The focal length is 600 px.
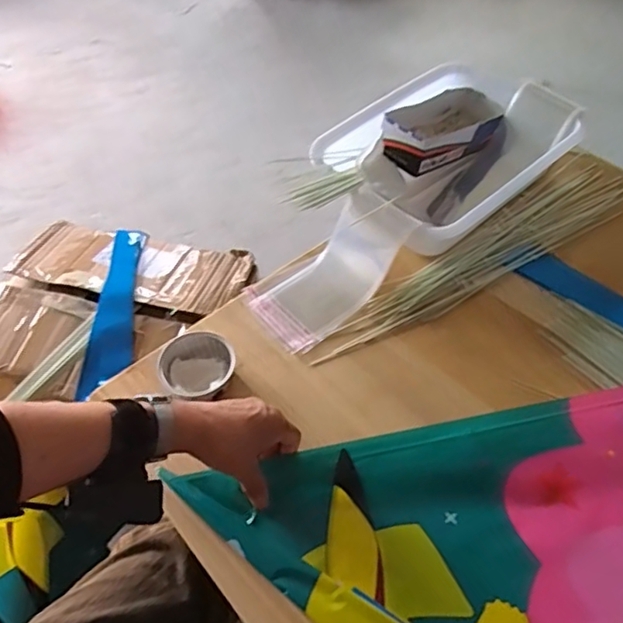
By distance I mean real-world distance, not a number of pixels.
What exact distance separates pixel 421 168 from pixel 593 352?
1.031 feet

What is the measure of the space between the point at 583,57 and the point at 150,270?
1.968 metres

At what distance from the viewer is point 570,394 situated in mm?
650

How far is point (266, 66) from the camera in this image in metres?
2.174

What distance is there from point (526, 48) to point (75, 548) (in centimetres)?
225.9

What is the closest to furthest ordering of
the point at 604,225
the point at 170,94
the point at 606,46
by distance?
the point at 604,225
the point at 170,94
the point at 606,46

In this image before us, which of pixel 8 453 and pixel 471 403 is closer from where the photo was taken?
pixel 8 453

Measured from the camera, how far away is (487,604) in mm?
534

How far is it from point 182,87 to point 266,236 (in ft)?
2.600

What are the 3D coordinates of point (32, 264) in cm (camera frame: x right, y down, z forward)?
(-49.4, -8.3, 106.3)

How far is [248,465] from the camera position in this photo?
0.563m

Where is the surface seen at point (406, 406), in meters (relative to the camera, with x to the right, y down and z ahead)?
(0.105, 0.105, 0.663)

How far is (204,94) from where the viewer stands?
2.046 meters

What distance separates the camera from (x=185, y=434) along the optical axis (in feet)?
1.635

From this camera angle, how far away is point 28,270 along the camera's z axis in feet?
3.458

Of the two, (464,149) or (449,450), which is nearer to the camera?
(449,450)

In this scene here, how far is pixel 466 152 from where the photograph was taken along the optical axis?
869mm

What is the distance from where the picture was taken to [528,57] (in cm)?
224.3

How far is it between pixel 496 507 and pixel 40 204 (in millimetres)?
1565

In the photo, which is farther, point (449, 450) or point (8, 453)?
point (449, 450)

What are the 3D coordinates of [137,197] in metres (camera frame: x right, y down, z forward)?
(-0.489, -0.321, 1.689)

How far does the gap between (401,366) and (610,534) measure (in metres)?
0.263

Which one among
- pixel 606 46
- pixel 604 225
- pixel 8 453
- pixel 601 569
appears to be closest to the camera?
pixel 8 453
